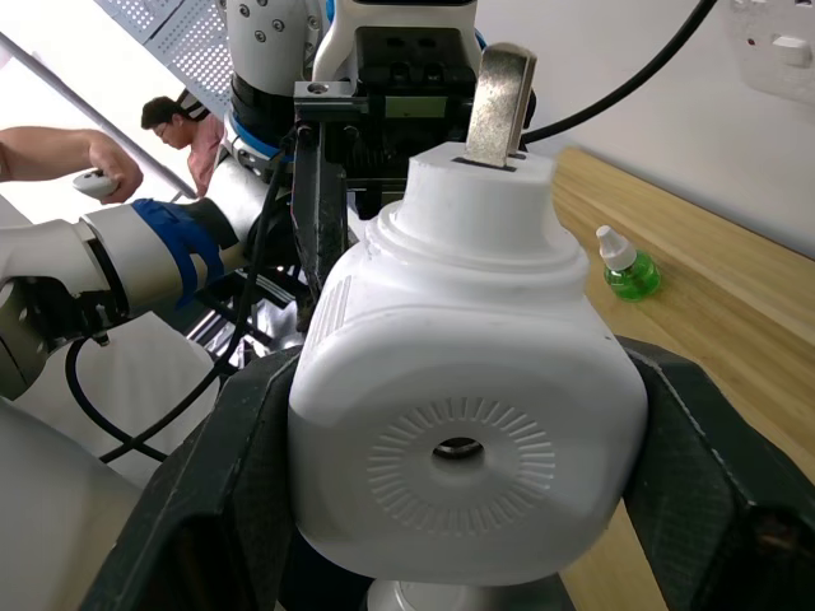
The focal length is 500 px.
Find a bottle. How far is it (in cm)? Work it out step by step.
Location: (632, 274)
Opposite edges: (607, 281), (637, 250)
Apparent span = √((637 − 607)² + (281 − 250)²) = 43 px
Real span ≈ 4.1 cm
Depth = focal length × real span ÷ apparent span = 500 × 4.1 ÷ 43 = 47.7 cm
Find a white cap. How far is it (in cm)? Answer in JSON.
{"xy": [618, 253], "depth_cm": 44.5}
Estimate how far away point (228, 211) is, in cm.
30.8
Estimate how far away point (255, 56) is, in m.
0.249
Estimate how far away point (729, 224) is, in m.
0.483
